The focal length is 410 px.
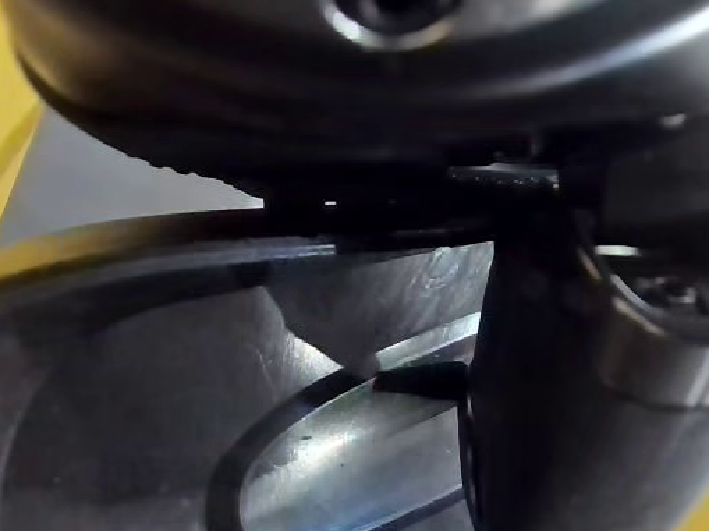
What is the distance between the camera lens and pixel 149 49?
0.166 ft

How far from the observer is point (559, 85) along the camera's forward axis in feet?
0.150

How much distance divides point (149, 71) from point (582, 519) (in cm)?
9.4

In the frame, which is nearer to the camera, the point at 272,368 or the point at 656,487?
the point at 656,487

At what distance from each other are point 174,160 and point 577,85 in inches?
2.20

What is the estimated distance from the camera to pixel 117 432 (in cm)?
8.6

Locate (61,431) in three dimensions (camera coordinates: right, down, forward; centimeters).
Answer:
(-5.3, 3.1, 8.1)

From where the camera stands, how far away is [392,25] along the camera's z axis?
4.7cm

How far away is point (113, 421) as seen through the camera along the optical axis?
85 millimetres

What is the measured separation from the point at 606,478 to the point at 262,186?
0.075m

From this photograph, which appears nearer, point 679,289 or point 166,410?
point 679,289

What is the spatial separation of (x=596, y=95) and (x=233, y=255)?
0.194ft

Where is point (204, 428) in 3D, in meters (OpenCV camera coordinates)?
(-0.032, 0.036, 0.093)

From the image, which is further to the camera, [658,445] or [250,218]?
[250,218]

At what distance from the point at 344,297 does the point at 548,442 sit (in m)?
0.046

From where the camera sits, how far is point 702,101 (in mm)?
47

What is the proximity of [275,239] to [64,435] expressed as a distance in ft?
0.177

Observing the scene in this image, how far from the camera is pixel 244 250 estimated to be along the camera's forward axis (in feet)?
0.245

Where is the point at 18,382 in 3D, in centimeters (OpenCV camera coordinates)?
(-5.6, 2.0, 7.5)

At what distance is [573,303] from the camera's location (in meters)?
0.055

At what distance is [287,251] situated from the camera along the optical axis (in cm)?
7.7
